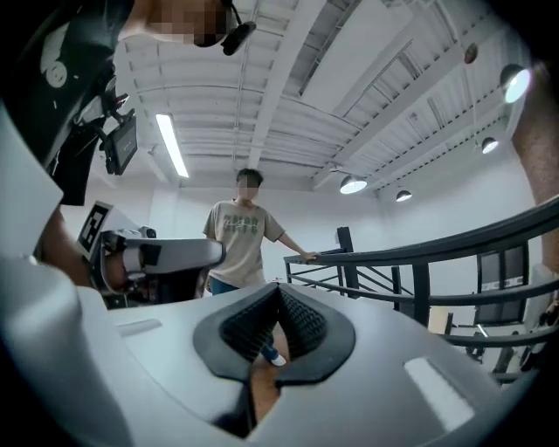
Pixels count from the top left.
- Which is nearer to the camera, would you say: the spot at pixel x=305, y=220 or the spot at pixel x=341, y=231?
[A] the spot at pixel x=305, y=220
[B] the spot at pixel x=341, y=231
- [B]
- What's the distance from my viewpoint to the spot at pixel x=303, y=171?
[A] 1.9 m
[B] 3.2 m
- [B]
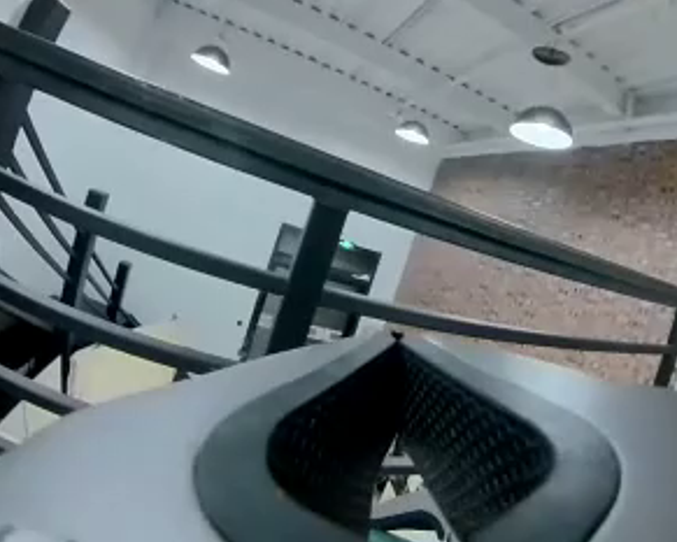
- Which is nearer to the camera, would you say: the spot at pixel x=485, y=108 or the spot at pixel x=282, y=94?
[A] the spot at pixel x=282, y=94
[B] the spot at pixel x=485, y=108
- [B]
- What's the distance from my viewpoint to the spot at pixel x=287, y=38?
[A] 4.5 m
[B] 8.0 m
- [A]
